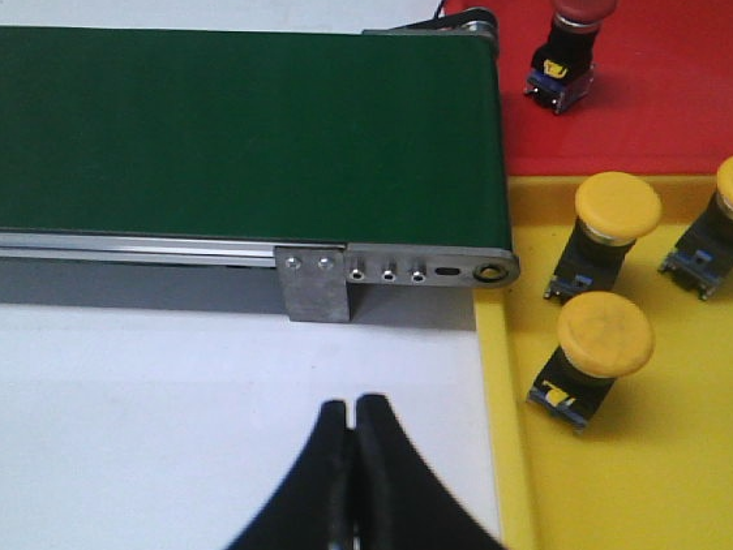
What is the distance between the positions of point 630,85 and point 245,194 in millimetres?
288

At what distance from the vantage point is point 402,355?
1.136ft

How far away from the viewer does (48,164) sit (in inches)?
12.70

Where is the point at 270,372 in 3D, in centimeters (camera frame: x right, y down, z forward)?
(-5.1, 5.2, 34.1)

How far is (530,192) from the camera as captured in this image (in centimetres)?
37.1

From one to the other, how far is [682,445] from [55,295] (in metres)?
0.341

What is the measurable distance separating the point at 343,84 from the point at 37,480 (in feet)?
0.838

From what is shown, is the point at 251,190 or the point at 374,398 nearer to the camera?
the point at 374,398

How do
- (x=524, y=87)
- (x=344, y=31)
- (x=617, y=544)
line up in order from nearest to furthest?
(x=617, y=544) → (x=524, y=87) → (x=344, y=31)

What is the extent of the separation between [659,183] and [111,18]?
0.412 m

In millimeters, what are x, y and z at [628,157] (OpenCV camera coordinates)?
(165, -75, 413)

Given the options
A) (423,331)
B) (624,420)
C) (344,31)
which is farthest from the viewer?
(344,31)

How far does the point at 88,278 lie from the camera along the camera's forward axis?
37.3 centimetres

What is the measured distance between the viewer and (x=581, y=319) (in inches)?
10.54

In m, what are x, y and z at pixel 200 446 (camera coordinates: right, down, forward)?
(-0.083, 0.085, 0.320)

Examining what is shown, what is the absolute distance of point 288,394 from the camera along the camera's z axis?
1.097 feet

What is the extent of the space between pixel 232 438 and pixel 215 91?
18.5cm

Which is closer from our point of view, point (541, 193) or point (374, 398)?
point (374, 398)

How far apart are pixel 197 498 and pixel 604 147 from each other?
318 millimetres

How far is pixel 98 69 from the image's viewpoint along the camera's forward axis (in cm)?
35.8

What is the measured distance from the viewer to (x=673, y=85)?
17.52 inches

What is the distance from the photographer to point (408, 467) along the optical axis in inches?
3.44
